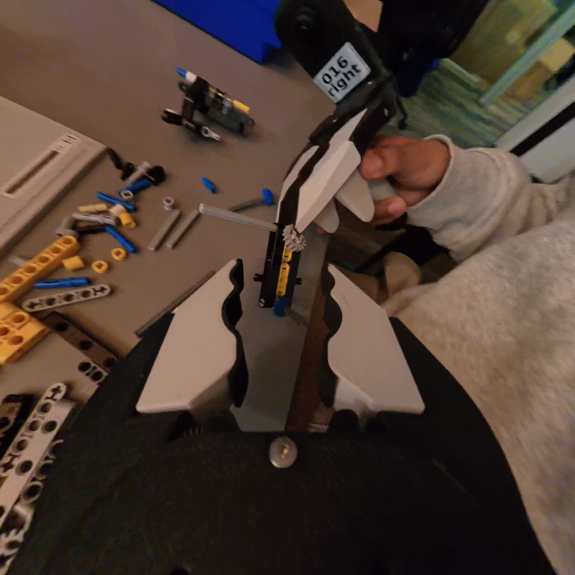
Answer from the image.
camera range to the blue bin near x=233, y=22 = 28 centimetres
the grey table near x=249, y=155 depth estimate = 24 centimetres
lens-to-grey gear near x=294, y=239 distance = 15 centimetres
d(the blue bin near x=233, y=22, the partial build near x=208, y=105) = 15 centimetres
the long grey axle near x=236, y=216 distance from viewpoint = 14 centimetres
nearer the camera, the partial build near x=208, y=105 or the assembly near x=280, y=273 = the assembly
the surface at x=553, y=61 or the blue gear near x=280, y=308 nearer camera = the blue gear near x=280, y=308
